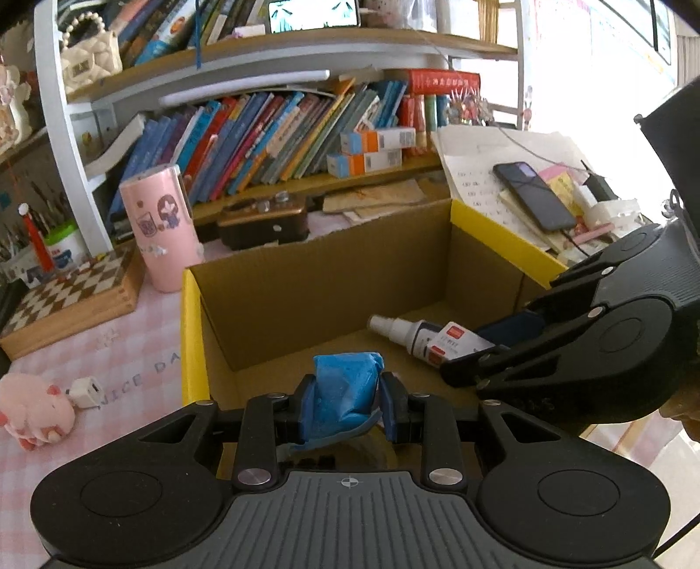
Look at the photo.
Which sits closer to the camera, the blue wad @ <345, 389> or point <271, 373>, in this frame? The blue wad @ <345, 389>
What distance separates point <97, 143> from the camera? 48.8 cm
how about point <552, 177>, is it farther than 30 cm from the camera
Write 1 for yes and 0 for no. 1
Depth check: is point <460, 472> in front of point <397, 82> from the camera's point of view? Write 1 for yes and 0 for no. 1
